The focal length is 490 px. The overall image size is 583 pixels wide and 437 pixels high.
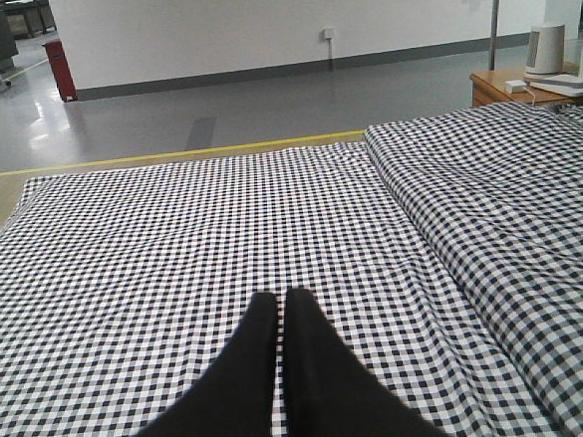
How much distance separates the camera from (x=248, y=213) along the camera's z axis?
1164 millimetres

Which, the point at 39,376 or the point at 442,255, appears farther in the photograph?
the point at 442,255

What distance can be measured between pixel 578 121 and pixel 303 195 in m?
0.696

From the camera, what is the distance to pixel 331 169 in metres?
1.339

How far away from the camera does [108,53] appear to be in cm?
460.4

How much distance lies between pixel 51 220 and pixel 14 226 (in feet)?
0.306

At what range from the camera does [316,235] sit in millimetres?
1042

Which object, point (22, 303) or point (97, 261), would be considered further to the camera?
point (97, 261)

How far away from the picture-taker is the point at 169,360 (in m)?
0.762

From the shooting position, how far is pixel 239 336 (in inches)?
3.61

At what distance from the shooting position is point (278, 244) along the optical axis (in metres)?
1.027

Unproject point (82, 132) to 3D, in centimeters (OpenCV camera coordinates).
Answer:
(-164.9, -67.6, 385.2)

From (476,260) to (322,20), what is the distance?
4198 millimetres

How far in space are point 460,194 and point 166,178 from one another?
0.831 m

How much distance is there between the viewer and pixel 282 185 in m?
1.282

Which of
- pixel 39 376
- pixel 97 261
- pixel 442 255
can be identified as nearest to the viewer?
pixel 39 376

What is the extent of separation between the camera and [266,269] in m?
0.953

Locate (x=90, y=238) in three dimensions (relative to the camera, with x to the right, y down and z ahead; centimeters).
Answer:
(-47.2, 4.7, 115.4)

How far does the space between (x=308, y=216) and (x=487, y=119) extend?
561mm

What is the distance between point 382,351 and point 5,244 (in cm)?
94.0

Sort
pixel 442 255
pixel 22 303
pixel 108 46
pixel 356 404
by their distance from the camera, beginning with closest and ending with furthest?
1. pixel 356 404
2. pixel 442 255
3. pixel 22 303
4. pixel 108 46

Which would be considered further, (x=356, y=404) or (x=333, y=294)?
(x=333, y=294)

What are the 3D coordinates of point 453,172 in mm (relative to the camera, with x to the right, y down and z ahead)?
(357, -101, 1096)
